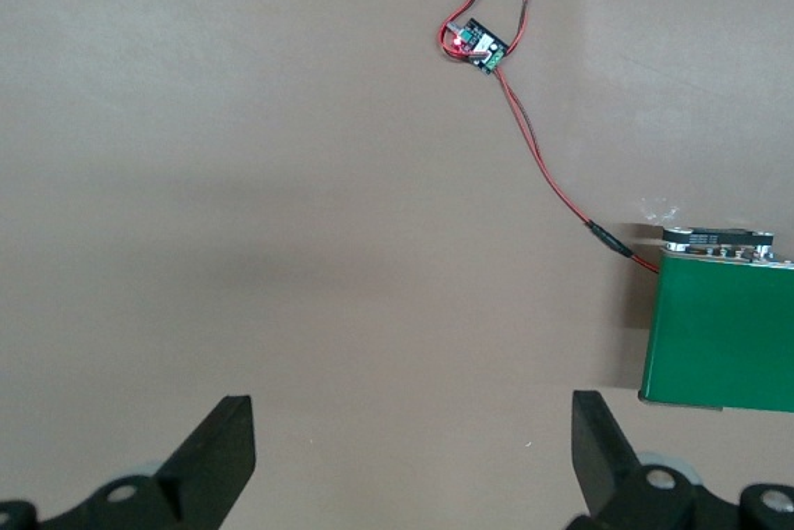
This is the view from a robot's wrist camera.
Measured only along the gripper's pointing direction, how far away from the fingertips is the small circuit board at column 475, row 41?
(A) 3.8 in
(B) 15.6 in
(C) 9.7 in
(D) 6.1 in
B

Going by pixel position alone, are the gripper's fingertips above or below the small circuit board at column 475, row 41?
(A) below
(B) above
A

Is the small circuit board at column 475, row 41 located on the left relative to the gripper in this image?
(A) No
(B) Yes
A

